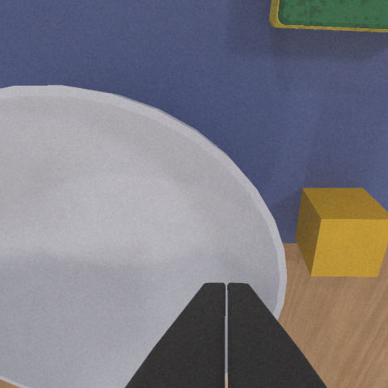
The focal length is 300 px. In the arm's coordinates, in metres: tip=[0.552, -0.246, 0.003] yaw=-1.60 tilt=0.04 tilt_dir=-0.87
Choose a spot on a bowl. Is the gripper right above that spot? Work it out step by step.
Bowl: at (93, 233)
Where the gripper would land: (222, 203)
Offset right in the image: about -0.069 m
Offset up in the image: about -0.024 m
Image right, in the arm's axes = (cos(yaw), sin(yaw)) = (cos(-1.60), sin(-1.60)) = (-0.029, -1.000)
Image up, in the arm's axes = (-sin(yaw), cos(yaw)) = (1.000, -0.029)
Move = offset right * image right + offset up * image up = -0.069 * (-0.029, -1.000) + (-0.024) * (1.000, -0.029) = (-0.022, 0.070) m
Target = tip + move = (0.552, -0.246) + (-0.022, 0.070) = (0.530, -0.176) m
Length of the move = sqrt((-0.022)^2 + 0.070^2) = 0.073 m
Lined up (within 0.02 m)? 0.073 >= 0.02, so no
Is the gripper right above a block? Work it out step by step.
Block: at (342, 232)
Where the gripper would land: (222, 203)
Offset right in the image: about 0.052 m
Offset up in the image: about -0.007 m
Image right, in the arm's axes = (cos(yaw), sin(yaw)) = (cos(-1.60), sin(-1.60)) = (-0.029, -1.000)
Image up, in the arm's axes = (-sin(yaw), cos(yaw)) = (1.000, -0.029)
Move = offset right * image right + offset up * image up = 0.052 * (-0.029, -1.000) + (-0.007) * (1.000, -0.029) = (-0.009, -0.052) m
Target = tip + move = (0.552, -0.246) + (-0.009, -0.052) = (0.543, -0.298) m
Length of the move = sqrt((-0.009)^2 + (-0.052)^2) = 0.053 m
Lined up (within 0.02 m)? 0.053 >= 0.02, so no
